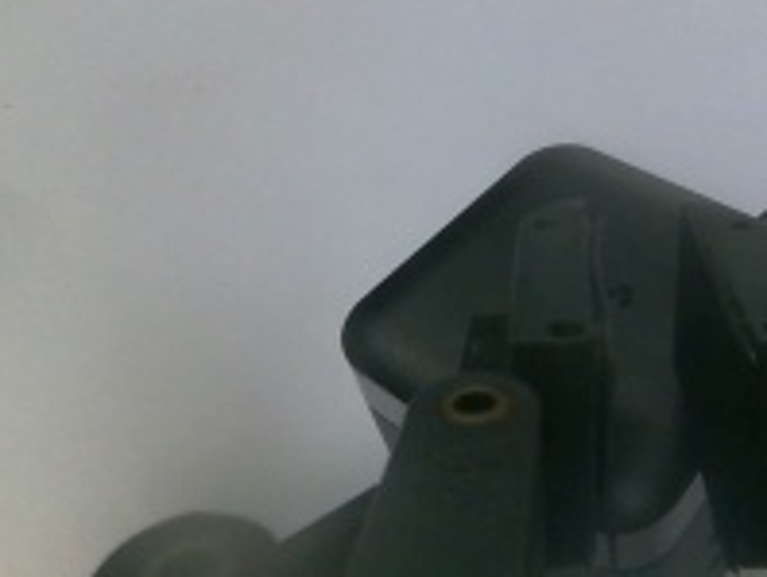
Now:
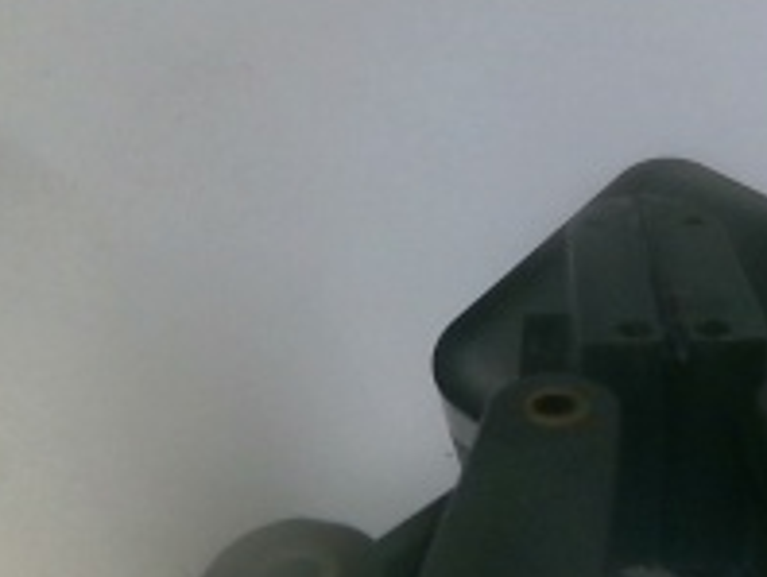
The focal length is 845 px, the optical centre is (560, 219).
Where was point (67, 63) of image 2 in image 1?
[30, 96]
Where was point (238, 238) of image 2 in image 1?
[192, 249]
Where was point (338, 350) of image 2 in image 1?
[286, 346]
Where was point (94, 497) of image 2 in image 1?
[59, 493]
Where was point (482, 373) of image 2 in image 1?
[383, 343]
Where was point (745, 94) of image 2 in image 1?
[670, 88]
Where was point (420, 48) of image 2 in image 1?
[364, 62]
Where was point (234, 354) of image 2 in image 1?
[188, 355]
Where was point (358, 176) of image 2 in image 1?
[305, 185]
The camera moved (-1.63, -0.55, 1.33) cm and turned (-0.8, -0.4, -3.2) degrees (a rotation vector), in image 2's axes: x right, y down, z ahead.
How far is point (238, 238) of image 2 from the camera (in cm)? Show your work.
Same point in image 1: (192, 249)
Lens distortion: small
Corrected for the turn = (192, 249) rotated by (0.8, 0.4, 3.2) degrees = (198, 217)
Shift in x = 198 − 238 = -40 px
Pixels from centre = 198 − 560 = -362 px
Depth = (focal length × move right − pixels from centre × move ahead) ÷ shift = (845 × (-1.63) − (-362) × 1.33) ÷ (-40) = (-1377.35 − (-481.46)) ÷ (-40) = -895.89 ÷ (-40) = 22.4 cm
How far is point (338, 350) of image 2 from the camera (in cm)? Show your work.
Same point in image 1: (286, 346)
Lens distortion: small
Corrected for the turn = (286, 346) rotated by (0.8, 0.4, 3.2) degrees = (287, 318)
Shift in x = 287 − 338 = -51 px
Pixels from centre = 287 − 560 = -273 px
Depth = (focal length × move right − pixels from centre × move ahead) ÷ shift = (845 × (-1.63) − (-273) × 1.33) ÷ (-51) = (-1377.35 − (-363.09)) ÷ (-51) = -1014.26 ÷ (-51) = 19.9 cm
